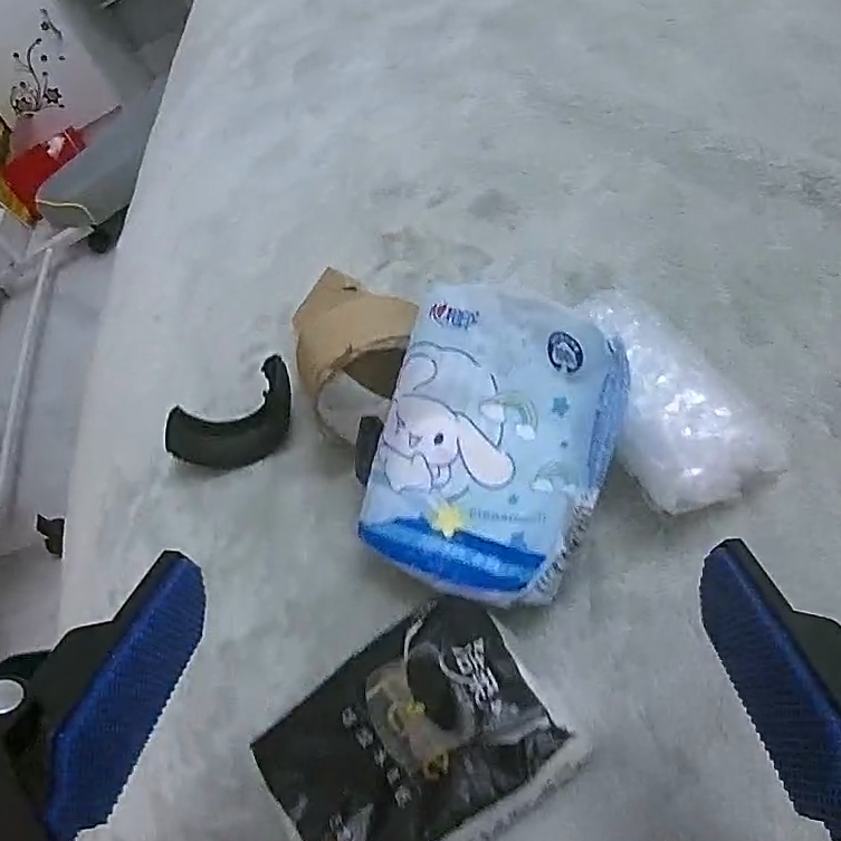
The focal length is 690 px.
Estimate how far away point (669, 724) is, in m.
0.144
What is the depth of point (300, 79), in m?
0.405
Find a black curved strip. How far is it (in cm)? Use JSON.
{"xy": [230, 429], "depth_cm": 23.6}
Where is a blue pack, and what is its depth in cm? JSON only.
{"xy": [498, 435], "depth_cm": 17.3}
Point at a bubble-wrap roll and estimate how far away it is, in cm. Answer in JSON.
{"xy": [694, 435], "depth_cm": 16.4}
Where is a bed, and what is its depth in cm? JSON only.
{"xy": [677, 77], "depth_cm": 29.2}
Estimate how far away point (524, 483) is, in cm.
16.8
